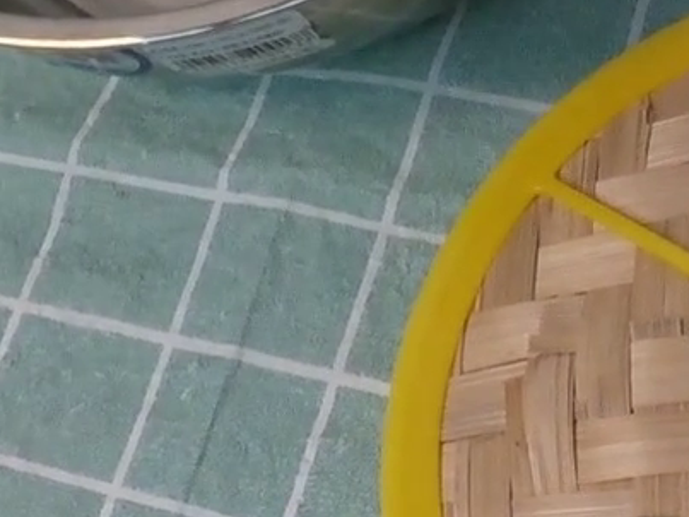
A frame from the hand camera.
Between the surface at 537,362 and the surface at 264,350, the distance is 0.084m.
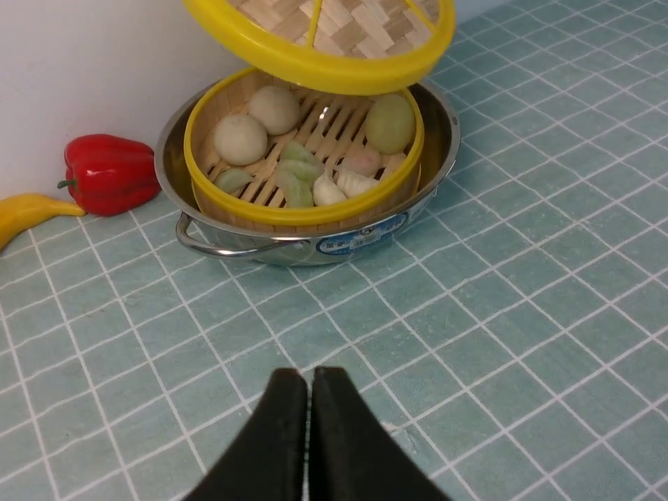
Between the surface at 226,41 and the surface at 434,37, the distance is 0.148m.
